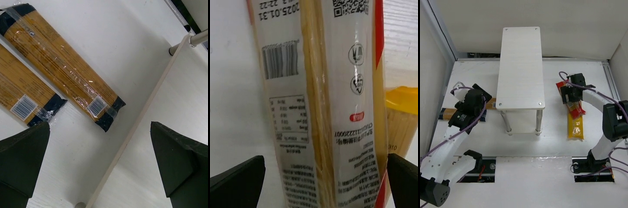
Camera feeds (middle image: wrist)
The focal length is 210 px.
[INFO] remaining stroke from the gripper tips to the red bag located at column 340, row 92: 0.4 inches.
